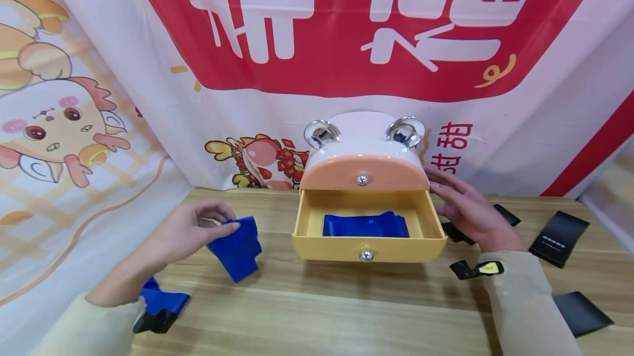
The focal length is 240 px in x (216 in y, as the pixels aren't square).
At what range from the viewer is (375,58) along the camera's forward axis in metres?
0.418

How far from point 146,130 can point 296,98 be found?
1.306 ft

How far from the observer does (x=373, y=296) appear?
433 mm

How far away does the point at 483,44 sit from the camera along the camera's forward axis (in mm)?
375

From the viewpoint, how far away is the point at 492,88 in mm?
429

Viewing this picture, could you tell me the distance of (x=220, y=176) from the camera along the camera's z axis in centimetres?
68.2

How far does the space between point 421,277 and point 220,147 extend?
1.897ft

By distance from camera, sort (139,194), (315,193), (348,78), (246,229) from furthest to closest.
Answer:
(139,194), (315,193), (348,78), (246,229)

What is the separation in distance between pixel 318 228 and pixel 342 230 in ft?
0.169

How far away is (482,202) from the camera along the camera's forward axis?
38.0 cm

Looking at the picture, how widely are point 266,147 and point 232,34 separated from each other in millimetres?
262

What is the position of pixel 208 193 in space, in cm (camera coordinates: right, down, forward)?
(-34.1, 5.4, 71.6)

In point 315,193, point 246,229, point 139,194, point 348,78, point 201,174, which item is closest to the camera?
point 246,229

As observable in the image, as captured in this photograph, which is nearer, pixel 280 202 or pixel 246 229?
pixel 246 229

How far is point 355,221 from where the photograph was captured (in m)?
0.443

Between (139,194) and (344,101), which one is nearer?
(344,101)

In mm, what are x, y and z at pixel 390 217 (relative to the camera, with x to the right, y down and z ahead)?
(125, 82, 438)

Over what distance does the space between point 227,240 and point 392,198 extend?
321 mm

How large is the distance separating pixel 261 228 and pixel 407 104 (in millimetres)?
449

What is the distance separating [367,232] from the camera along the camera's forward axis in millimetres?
415

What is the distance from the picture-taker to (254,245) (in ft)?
1.427

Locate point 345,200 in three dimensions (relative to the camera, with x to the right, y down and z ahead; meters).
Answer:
(0.050, 0.054, 0.497)

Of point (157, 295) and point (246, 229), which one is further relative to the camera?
point (157, 295)
